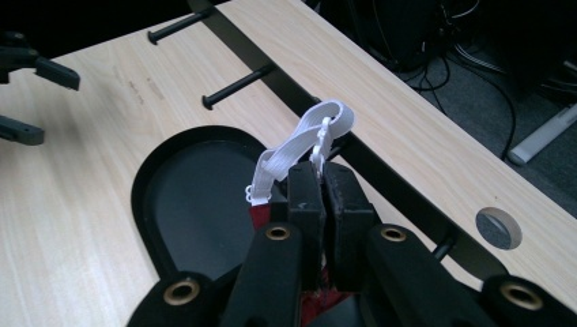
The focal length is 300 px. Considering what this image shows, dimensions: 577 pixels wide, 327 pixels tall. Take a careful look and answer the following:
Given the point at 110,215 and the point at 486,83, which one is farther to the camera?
the point at 486,83

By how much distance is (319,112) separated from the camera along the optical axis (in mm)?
147

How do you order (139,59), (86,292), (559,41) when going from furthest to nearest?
(559,41), (139,59), (86,292)

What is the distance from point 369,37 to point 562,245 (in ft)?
4.47

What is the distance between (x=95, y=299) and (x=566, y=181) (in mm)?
1539

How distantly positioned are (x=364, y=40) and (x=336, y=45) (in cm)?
109.4

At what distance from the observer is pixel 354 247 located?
0.249 feet

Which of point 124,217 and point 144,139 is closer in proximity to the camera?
point 124,217

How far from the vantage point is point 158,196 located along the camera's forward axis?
0.33 meters

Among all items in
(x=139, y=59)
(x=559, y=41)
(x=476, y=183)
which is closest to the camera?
(x=476, y=183)

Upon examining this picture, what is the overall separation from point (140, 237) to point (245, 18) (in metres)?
0.41

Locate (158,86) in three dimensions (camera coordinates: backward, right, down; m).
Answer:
(-0.426, -0.187, -0.111)

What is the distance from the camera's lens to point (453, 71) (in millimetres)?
1498

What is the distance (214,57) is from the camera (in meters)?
0.46

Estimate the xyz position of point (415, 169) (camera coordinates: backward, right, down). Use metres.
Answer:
(-0.365, 0.158, 0.008)

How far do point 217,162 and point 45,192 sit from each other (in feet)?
0.63

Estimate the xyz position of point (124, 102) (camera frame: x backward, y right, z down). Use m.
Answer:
(-0.407, -0.226, -0.083)

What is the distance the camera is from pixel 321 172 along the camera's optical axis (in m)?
0.11

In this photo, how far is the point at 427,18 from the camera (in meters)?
1.25

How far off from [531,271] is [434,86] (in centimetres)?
131.8

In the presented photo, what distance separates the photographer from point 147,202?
0.33m

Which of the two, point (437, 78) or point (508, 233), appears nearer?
point (508, 233)

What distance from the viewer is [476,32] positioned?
5.064 feet
